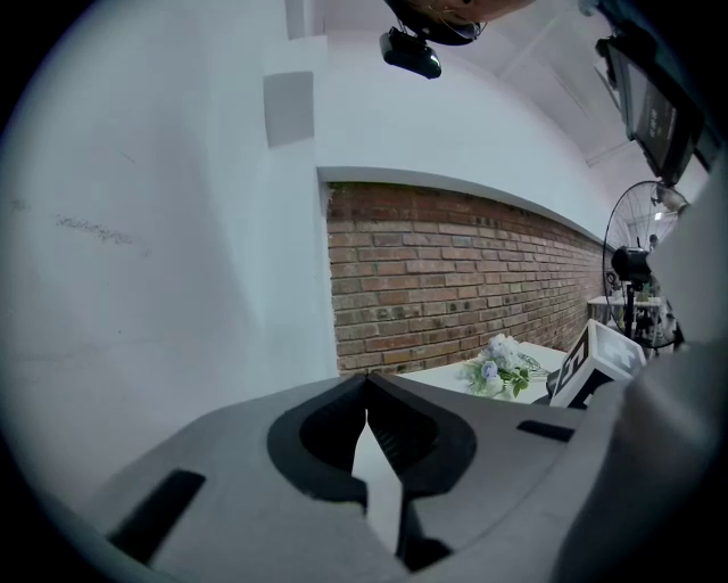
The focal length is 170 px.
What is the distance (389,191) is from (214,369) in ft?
2.640

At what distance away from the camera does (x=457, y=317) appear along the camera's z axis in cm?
71.4

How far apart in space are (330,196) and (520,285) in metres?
1.102

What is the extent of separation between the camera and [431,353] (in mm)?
691

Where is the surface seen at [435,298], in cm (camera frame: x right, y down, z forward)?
(29.8, 3.1, 69.8)

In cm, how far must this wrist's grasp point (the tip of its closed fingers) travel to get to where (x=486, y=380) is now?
34.3

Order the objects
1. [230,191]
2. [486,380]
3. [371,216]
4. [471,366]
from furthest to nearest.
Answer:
[371,216] → [471,366] → [486,380] → [230,191]

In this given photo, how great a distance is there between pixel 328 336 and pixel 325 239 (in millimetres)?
356

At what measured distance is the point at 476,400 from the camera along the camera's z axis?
6.7 cm

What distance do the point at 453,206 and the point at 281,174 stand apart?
741mm

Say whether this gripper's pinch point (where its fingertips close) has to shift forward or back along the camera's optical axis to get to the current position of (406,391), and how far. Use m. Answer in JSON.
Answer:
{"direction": "back", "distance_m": 0.028}

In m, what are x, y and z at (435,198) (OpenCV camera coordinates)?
(0.327, -0.435, 0.710)

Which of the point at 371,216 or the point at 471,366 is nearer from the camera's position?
the point at 471,366

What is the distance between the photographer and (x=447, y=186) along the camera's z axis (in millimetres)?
624

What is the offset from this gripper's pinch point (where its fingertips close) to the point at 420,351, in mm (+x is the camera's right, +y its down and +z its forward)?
(225, 199, 574)

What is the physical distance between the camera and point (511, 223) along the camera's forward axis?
789 millimetres

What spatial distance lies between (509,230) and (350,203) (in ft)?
2.933

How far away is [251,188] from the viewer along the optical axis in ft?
1.172

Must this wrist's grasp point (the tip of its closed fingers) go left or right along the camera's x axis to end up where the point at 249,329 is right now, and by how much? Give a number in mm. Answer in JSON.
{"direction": "left", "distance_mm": 265}

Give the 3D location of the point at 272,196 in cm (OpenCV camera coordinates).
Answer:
(-26.0, -26.8, 41.1)

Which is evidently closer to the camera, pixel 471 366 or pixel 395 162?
pixel 471 366

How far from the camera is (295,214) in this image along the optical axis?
0.422 m

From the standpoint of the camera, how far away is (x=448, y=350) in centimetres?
70.4

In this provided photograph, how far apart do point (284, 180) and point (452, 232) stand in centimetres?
70.4

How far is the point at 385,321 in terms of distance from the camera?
663 mm

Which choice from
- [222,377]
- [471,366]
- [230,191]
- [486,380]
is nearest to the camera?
[222,377]

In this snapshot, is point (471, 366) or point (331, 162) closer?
point (471, 366)
